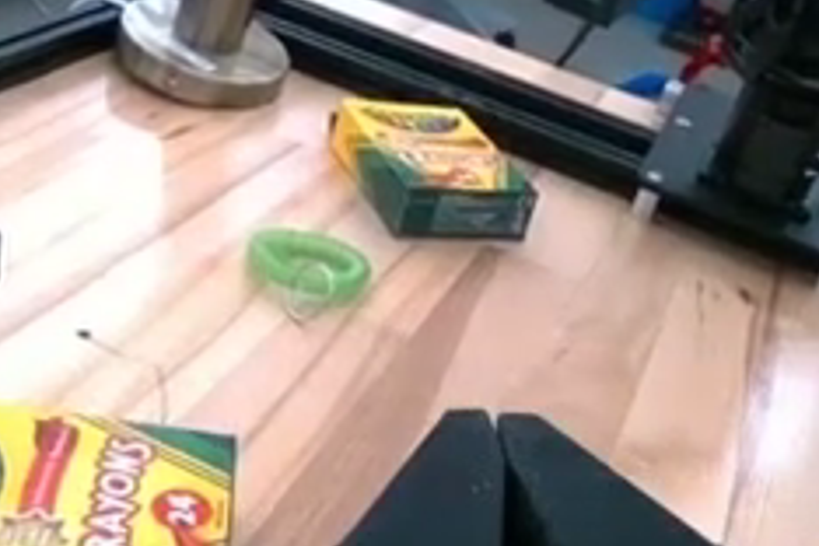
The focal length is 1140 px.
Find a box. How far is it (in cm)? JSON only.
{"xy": [442, 183], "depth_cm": 53.5}
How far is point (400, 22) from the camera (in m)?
0.780
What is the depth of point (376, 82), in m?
0.675
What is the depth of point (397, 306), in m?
0.482
